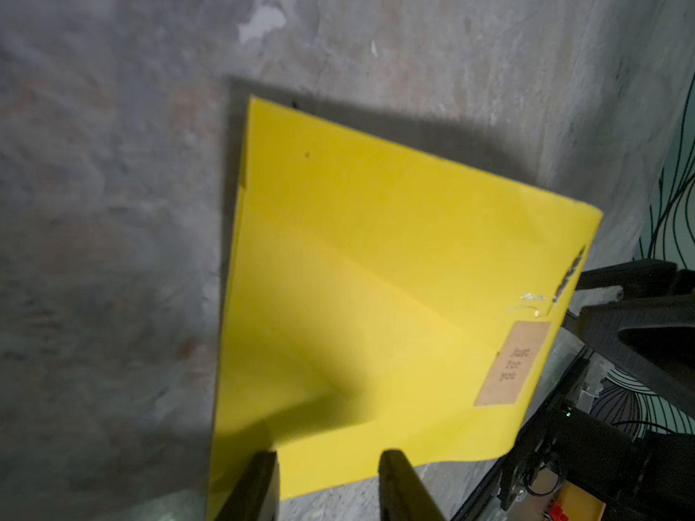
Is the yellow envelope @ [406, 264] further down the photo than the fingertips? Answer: No.
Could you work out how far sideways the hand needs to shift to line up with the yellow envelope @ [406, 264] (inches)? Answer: Estimate: 0.9 inches to the right.
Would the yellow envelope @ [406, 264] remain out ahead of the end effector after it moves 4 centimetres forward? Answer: no
